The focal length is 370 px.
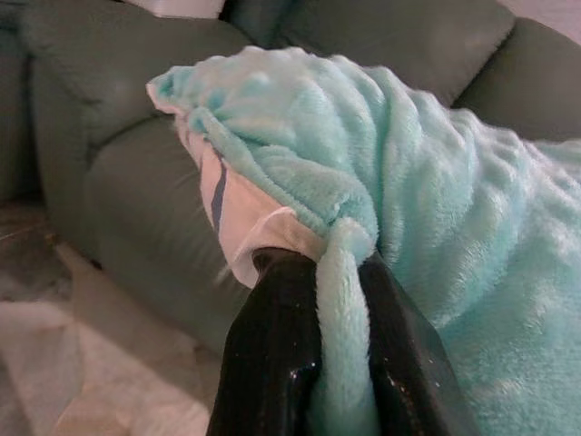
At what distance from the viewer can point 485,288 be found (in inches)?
3.64

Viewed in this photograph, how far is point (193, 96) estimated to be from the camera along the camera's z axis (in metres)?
0.149

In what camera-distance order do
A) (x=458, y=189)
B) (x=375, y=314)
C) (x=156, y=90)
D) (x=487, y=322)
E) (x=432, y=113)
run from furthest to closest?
(x=156, y=90) → (x=432, y=113) → (x=458, y=189) → (x=487, y=322) → (x=375, y=314)

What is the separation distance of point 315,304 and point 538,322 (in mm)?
56

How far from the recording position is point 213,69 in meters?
0.152

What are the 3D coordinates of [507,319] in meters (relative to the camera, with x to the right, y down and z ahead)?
(0.049, 0.023, 0.086)

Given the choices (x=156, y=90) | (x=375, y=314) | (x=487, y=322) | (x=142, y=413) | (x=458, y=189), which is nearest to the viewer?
(x=375, y=314)

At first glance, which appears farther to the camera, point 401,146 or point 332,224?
point 401,146

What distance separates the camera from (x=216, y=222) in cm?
11.3

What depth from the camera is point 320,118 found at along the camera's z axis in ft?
0.378

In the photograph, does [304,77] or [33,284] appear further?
[33,284]

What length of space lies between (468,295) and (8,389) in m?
0.984

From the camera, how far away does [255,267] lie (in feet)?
0.301

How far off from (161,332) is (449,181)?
3.313 feet

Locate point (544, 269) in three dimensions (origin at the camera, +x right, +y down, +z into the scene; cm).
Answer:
(6.2, 1.3, 9.3)

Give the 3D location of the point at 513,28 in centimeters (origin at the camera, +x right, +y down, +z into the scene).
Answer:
(54.5, -47.8, 92.3)

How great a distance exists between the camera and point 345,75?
133mm

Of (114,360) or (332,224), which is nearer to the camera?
(332,224)

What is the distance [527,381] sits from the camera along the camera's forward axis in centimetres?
7.8

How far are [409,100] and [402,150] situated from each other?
0.083ft

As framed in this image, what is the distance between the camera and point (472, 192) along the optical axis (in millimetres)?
111

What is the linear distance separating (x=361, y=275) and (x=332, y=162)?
4.9 cm

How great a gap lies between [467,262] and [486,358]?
0.023 m
